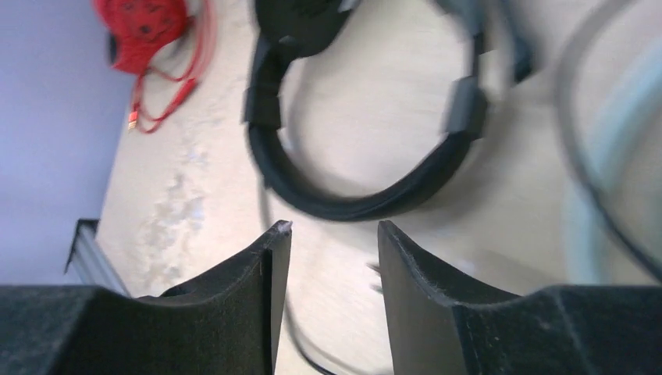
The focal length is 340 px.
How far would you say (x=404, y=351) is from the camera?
0.09 metres

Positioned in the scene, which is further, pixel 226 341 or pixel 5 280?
pixel 5 280

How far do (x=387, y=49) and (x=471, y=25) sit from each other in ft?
0.23

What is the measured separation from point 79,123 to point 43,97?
0.05 m

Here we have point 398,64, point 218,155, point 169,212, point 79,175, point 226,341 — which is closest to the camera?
point 226,341

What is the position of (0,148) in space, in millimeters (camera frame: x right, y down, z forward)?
(-429, -56, 427)

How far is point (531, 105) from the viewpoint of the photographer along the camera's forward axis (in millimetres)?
166

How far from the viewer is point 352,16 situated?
0.24 meters

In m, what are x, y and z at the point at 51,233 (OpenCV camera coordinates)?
(-0.433, 0.061, 0.507)

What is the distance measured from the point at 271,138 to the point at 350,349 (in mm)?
152

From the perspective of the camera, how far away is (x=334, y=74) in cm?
24.4

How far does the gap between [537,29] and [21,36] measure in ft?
1.78

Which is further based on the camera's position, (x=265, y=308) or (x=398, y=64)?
(x=398, y=64)

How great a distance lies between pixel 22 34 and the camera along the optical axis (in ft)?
1.31

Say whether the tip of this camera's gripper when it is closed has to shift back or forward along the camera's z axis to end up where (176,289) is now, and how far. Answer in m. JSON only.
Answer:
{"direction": "back", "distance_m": 0.071}

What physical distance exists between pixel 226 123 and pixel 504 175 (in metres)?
0.25

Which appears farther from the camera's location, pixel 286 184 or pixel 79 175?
pixel 79 175

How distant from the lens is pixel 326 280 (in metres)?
0.23

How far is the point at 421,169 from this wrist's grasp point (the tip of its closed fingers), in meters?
0.05

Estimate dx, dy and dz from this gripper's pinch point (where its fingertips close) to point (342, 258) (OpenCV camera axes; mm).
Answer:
(5, 28, 78)

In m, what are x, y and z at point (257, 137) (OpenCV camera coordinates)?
(-0.056, -0.039, 0.236)

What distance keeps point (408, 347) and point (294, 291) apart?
6.84 inches

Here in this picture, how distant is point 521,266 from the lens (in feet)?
0.54

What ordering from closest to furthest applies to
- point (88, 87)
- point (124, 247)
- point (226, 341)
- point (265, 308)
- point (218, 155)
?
point (226, 341) → point (265, 308) → point (218, 155) → point (124, 247) → point (88, 87)

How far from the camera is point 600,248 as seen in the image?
0.14m

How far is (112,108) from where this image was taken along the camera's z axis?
492mm

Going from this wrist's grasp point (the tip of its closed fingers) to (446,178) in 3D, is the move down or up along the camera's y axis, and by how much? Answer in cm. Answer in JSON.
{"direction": "up", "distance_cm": 2.2}
